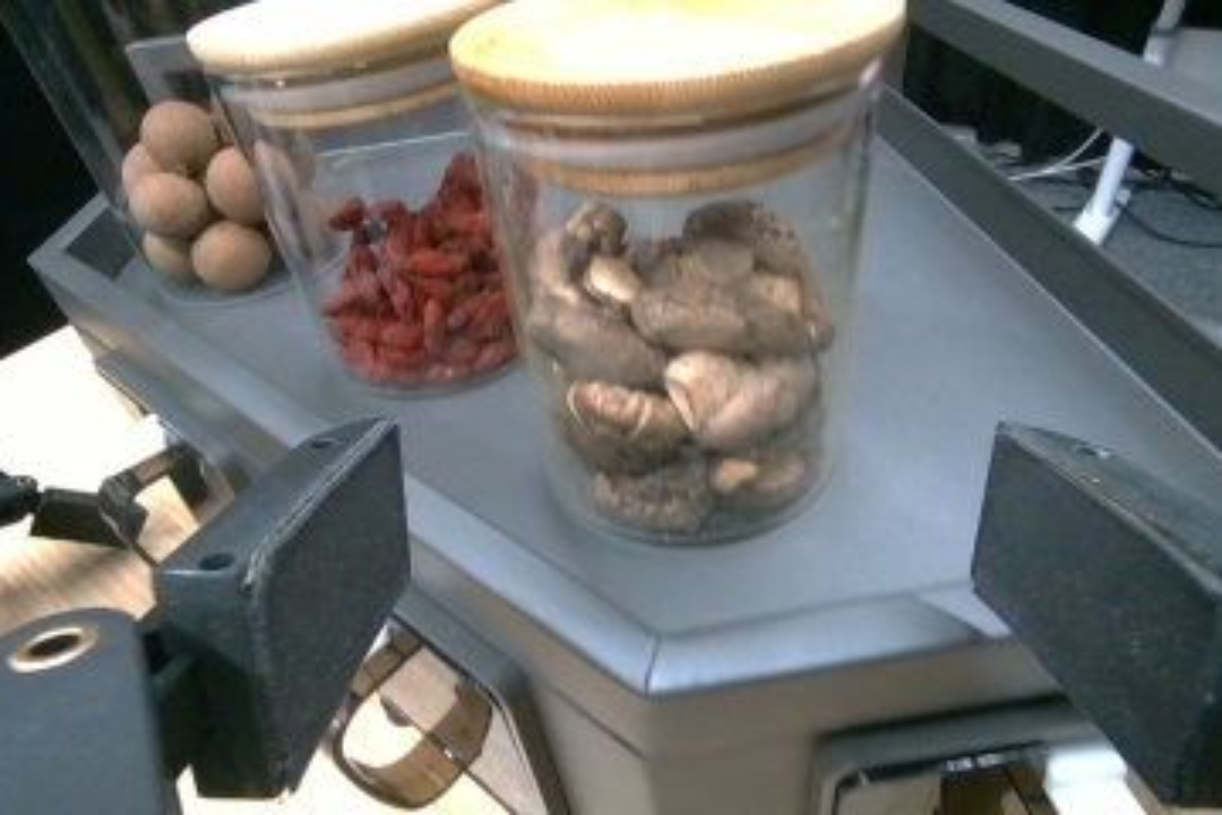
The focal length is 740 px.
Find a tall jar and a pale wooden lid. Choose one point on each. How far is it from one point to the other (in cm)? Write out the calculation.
Tall jar: pixel (673, 113), depth ~ 9.1 cm
Pale wooden lid: pixel (605, 59), depth ~ 9.5 cm
Offset across the image ~ 1.2 cm
Depth offset = 9.5 - 9.1 = 0.4 cm
Straight-line distance = sqrt(offset across the image**2 + depth offset**2) = sqrt(1.2**2 + 0.4**2) = 1.3 cm
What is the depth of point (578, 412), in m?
0.133
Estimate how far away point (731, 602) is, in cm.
13.5
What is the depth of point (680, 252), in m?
0.109
